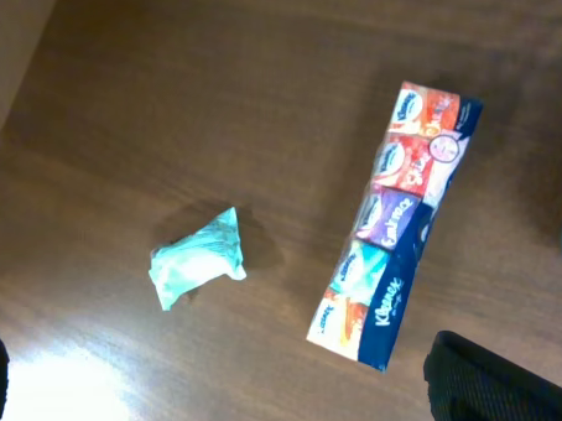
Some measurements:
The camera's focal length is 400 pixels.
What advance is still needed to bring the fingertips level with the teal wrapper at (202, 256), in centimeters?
29.6 centimeters
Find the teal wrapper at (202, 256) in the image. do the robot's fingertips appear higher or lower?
lower
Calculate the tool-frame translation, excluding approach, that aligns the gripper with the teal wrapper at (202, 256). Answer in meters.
0.032 meters left, 0.159 meters down
